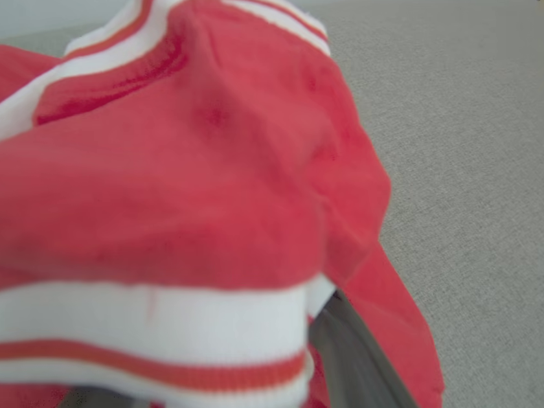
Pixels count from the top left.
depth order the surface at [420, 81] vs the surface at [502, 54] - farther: the surface at [502, 54]
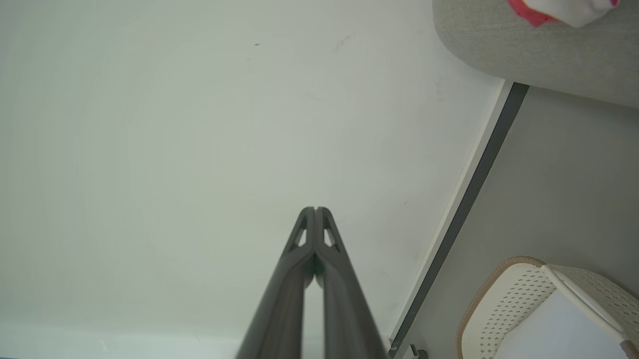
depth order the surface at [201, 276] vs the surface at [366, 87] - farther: the surface at [201, 276]
